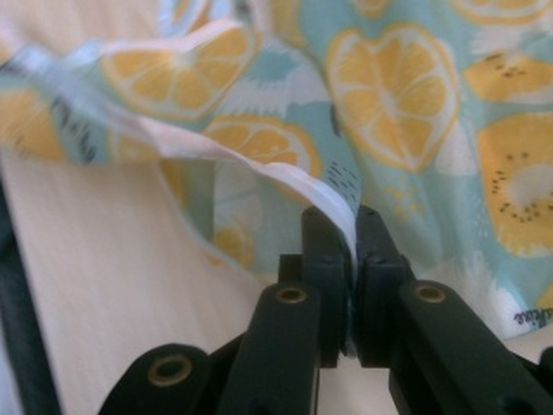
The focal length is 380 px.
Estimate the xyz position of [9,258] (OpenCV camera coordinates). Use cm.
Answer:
(-12.1, 2.3, 17.8)

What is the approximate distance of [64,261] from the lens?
0.452ft

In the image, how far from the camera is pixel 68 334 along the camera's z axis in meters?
0.131

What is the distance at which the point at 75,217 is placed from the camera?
0.144m

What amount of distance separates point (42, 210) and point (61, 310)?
0.038 meters

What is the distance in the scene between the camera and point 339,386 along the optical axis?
12.0 centimetres

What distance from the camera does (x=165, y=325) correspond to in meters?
0.129

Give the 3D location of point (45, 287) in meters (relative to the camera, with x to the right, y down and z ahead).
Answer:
(-0.080, 0.028, 0.135)

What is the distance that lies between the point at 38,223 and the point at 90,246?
2.2cm

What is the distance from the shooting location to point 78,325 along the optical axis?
13.1 cm

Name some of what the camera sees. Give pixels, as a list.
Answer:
- printed bag cloth (472, 111)

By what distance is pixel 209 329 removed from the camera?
11.3 centimetres

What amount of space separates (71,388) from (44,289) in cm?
3.5

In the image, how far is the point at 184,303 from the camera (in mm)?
129
